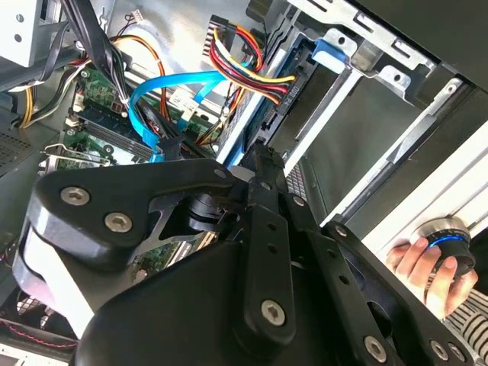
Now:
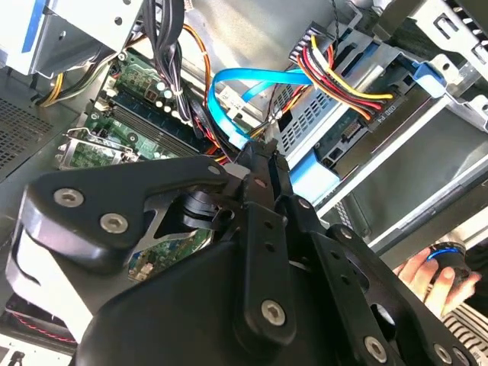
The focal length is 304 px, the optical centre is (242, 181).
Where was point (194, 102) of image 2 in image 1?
[146, 108]
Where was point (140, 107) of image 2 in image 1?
[106, 120]
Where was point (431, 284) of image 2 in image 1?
[433, 274]
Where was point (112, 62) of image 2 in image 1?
[76, 79]
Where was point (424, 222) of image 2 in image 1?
[361, 204]
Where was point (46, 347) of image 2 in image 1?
[38, 353]
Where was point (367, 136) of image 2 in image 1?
[286, 120]
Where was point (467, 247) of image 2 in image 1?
[471, 235]
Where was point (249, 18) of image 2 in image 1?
[198, 22]
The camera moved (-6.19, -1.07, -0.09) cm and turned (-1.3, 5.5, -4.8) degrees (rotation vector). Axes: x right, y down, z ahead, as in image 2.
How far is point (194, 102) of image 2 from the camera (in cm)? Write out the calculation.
Same point in image 1: (146, 108)
Lens distortion: small
With the camera's turn undone = (146, 108) rotated by (1.3, -5.5, 4.8) degrees = (119, 89)
Disparity in x = 119 - 194 = -75 px
Pixels from centre = 119 - 242 = -123 px
Depth = (focal length * move right - pixels from centre * move ahead) / disparity = (304 * (-6.19) - (-123) * (-0.09)) / (-75) = (-1881.76 - 11.07) / (-75) = -1892.83 / (-75) = 25.2 cm
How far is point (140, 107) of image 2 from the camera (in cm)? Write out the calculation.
Same point in image 1: (106, 120)
Lens distortion: small
With the camera's turn undone = (106, 120) rotated by (1.3, -5.5, 4.8) degrees = (75, 97)
Disparity in x = 75 - 140 = -65 px
Pixels from centre = 75 - 242 = -167 px
Depth = (focal length * move right - pixels from centre * move ahead) / disparity = (304 * (-6.19) - (-167) * (-0.09)) / (-65) = (-1881.76 - 15.03) / (-65) = -1896.79 / (-65) = 29.2 cm
